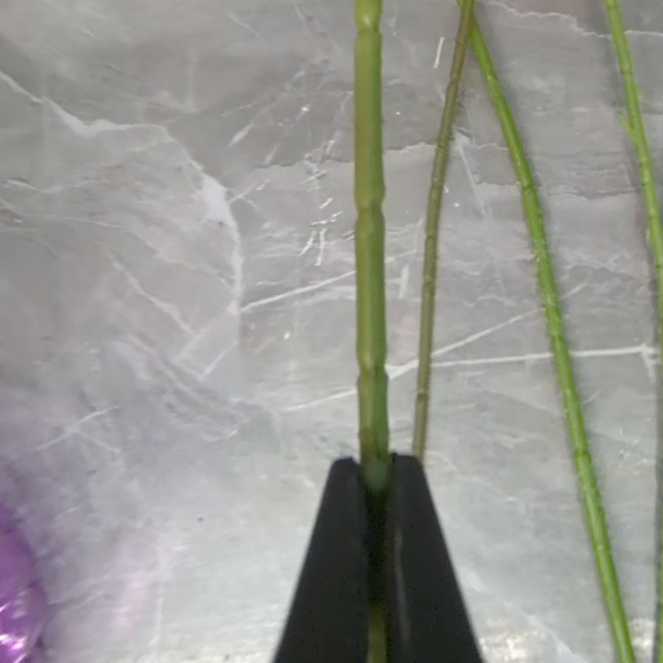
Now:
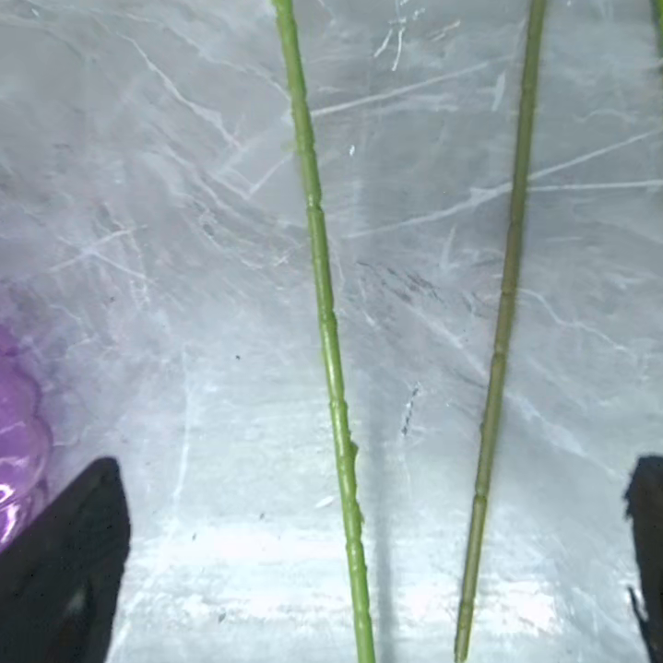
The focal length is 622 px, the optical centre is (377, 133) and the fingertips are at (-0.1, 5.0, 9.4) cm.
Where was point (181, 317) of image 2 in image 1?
[151, 485]
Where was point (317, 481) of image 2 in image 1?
[270, 625]
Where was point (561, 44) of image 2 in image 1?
[452, 240]
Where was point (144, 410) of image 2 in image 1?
[124, 569]
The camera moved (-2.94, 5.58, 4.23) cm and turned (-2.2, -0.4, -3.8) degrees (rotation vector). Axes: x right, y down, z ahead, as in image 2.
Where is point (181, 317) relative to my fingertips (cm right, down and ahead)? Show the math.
Match in image 1: (151, 485)
Lens distortion: small, but non-square pixels can throw off triangulation
Estimated depth ~ 20.3 cm
Right of the camera ~ -6.4 cm
Down from the camera ~ 5.6 cm
From the fingertips = (right, down, depth) - fingertips = (-6.4, 5.6, 20.3) - (-0.1, 5.0, 9.4) = (-6.3, 0.6, 10.9) cm
If I closed now, would that point be between the fingertips? no
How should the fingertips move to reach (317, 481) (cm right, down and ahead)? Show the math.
Match in image 1: (270, 625)
Lens distortion: small, but non-square pixels can throw off triangulation
Estimated depth ~ 18.9 cm
Right of the camera ~ -1.8 cm
Down from the camera ~ 9.9 cm
From the fingertips = (right, down, depth) - fingertips = (-1.8, 9.9, 18.9) - (-0.1, 5.0, 9.4) = (-1.7, 4.9, 9.5) cm
If I closed now, would that point be between the fingertips? no
